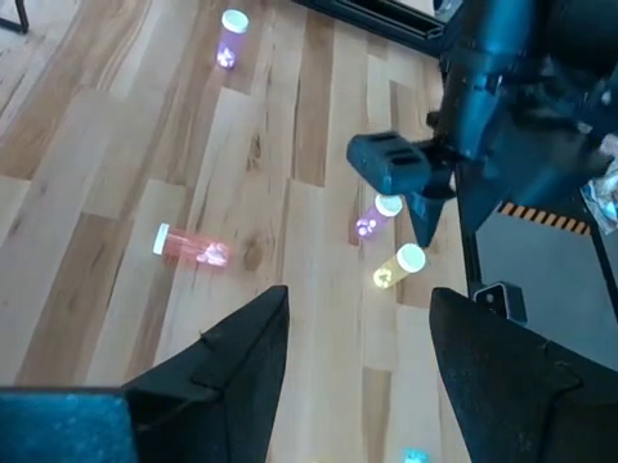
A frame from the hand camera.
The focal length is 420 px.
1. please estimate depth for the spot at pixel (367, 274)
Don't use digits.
four hundred thirty-eight millimetres
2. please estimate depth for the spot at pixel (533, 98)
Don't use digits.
two hundred sixty-three millimetres
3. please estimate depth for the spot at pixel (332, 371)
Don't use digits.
three hundred eighty-one millimetres
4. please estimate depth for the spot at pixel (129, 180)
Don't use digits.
three hundred ninety-six millimetres
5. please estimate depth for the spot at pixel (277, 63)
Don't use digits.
five hundred twenty-eight millimetres
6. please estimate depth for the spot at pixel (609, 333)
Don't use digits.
one thousand six hundred ninety-seven millimetres
